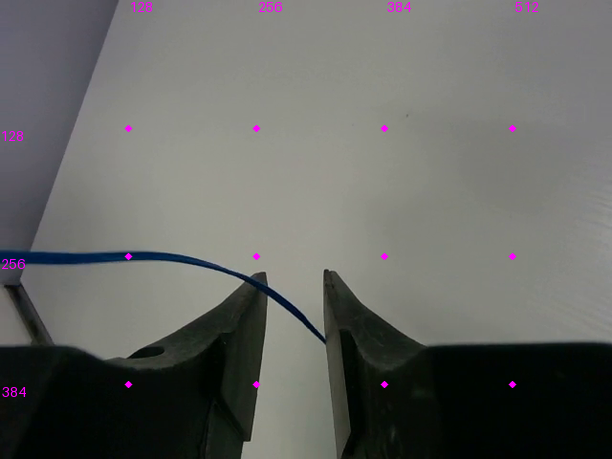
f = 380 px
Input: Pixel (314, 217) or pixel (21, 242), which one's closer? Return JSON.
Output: {"estimate": "pixel (314, 217)"}
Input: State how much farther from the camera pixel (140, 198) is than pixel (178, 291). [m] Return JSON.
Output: {"estimate_m": 0.069}
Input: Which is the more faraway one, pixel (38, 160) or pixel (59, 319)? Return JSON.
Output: {"estimate": "pixel (38, 160)"}
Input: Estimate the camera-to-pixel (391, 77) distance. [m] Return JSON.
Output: {"estimate_m": 0.236}
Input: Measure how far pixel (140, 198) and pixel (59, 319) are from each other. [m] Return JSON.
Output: {"estimate_m": 0.204}
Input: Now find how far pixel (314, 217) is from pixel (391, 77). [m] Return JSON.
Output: {"estimate_m": 0.101}
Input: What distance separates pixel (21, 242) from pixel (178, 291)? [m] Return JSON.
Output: {"estimate_m": 0.448}
